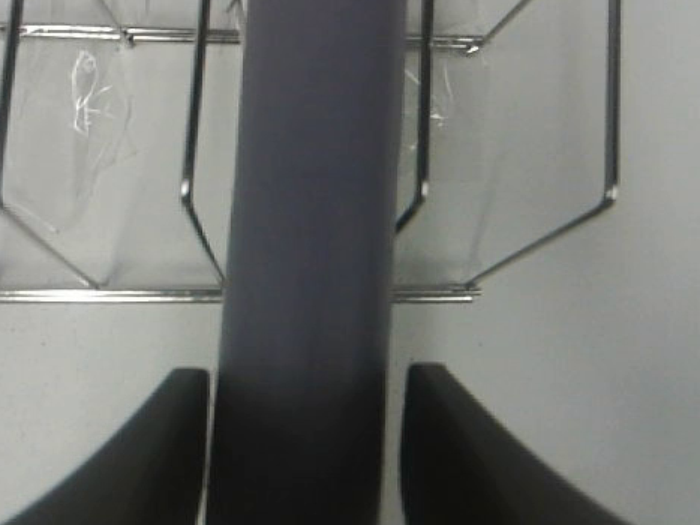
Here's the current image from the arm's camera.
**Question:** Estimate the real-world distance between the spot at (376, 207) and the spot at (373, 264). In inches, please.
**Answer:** I get 0.3 in.

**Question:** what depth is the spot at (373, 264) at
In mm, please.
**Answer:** The spot at (373, 264) sits about 112 mm away.

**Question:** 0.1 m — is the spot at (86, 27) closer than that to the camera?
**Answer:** No.

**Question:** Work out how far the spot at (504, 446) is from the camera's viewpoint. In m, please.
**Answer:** 0.093 m.

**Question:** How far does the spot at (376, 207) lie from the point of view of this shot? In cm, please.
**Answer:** I'd estimate 11.3 cm.

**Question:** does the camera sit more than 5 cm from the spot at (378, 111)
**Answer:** Yes.

